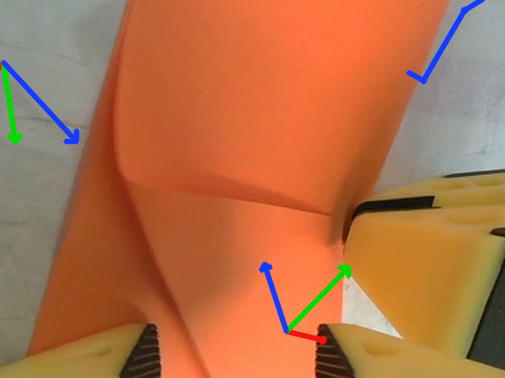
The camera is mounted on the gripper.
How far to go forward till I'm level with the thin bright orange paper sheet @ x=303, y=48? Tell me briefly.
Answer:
Around 3.9 cm to go.
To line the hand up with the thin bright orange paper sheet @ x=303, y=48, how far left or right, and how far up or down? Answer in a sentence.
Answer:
Move the gripper 1.5 cm to the right and 4.8 cm up.
